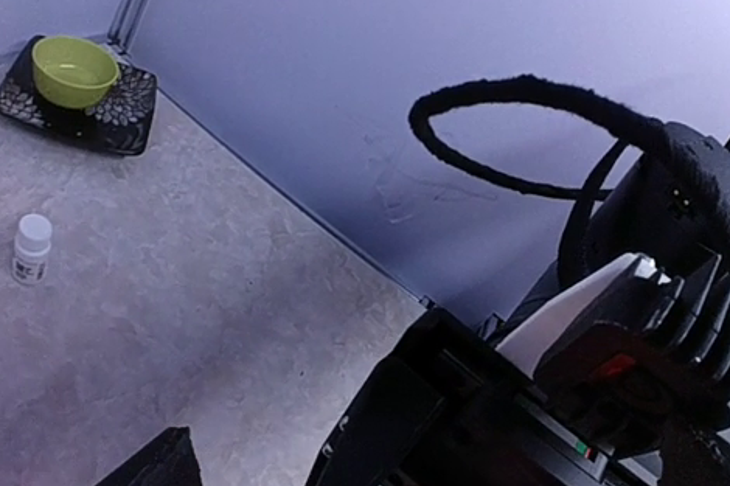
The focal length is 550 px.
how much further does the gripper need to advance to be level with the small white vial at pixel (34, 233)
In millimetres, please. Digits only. 248
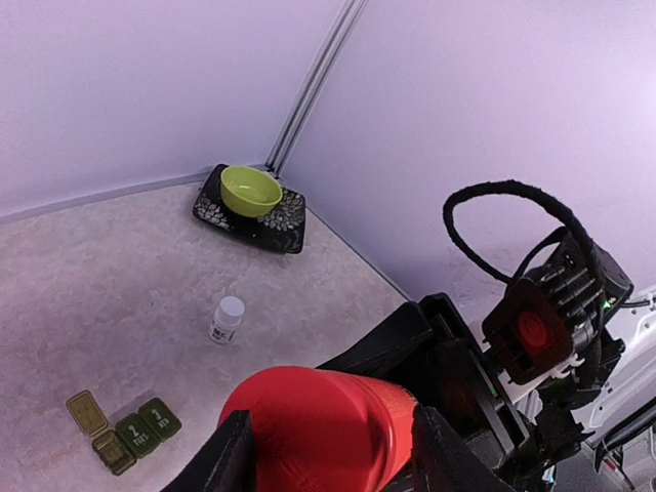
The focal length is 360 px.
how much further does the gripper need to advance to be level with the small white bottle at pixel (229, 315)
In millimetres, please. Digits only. 260
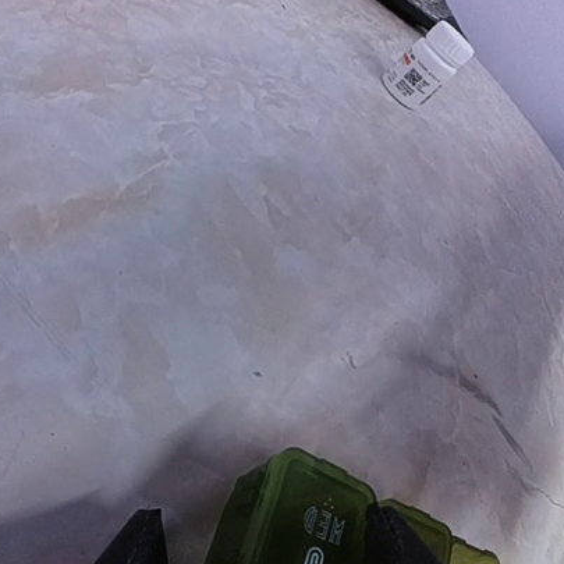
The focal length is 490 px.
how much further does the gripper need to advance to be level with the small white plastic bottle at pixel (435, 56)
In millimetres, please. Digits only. 240
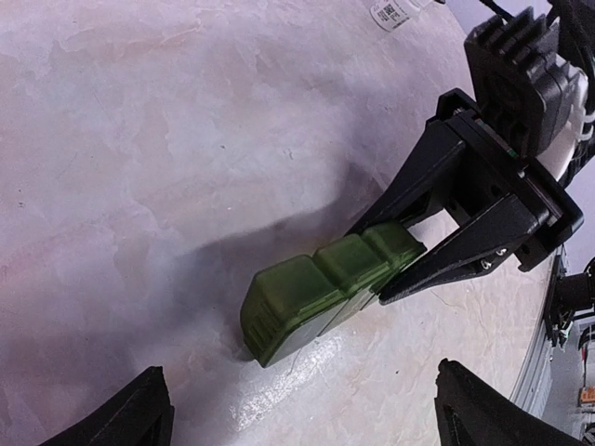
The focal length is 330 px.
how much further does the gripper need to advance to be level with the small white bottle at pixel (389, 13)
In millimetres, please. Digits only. 258
